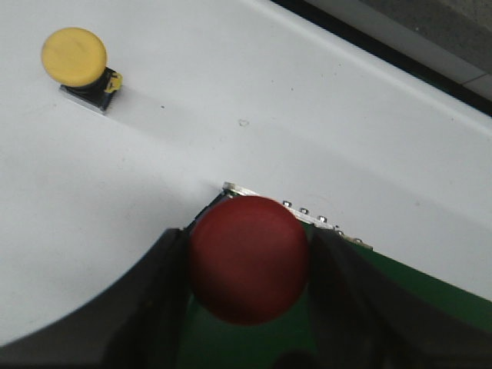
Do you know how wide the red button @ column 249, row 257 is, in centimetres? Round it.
4
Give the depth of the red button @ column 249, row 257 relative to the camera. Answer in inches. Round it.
4
